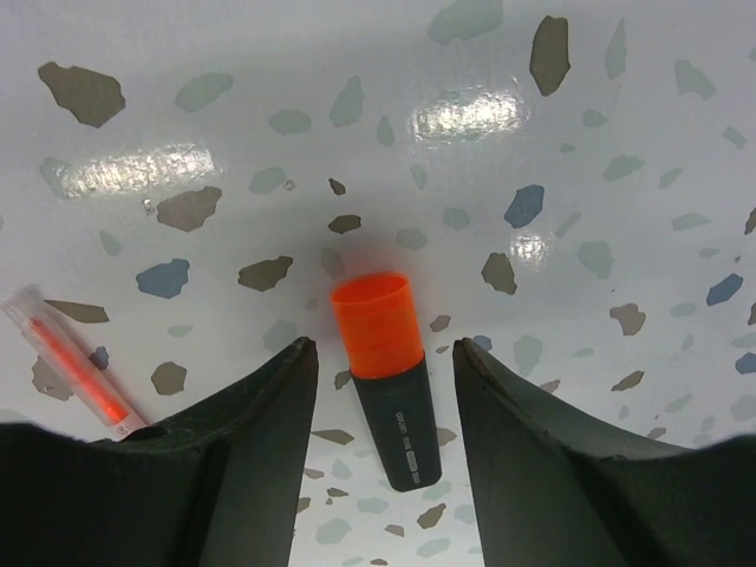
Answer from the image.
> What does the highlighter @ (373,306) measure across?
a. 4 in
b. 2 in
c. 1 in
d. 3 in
c.
